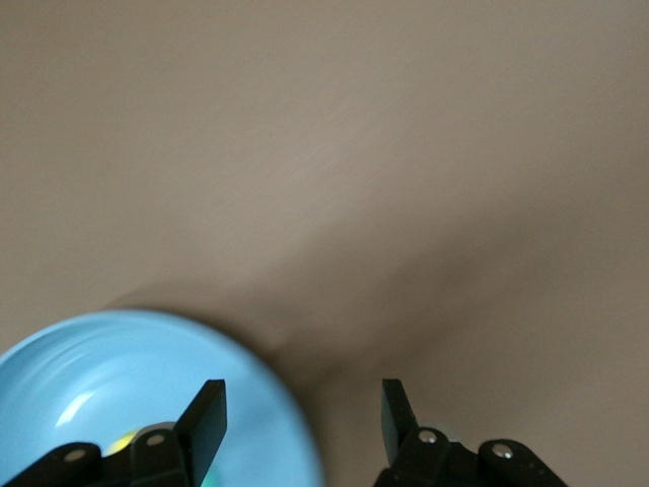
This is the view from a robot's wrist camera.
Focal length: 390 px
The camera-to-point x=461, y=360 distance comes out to 9 inches.
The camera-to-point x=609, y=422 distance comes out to 9 inches.
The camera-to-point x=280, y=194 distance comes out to 9 inches.
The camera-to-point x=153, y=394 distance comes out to 9 inches.
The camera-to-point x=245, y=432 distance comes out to 8 inches.
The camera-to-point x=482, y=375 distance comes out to 9 inches.
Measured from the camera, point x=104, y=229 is 9 inches away.
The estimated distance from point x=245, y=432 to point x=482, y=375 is 5 inches.
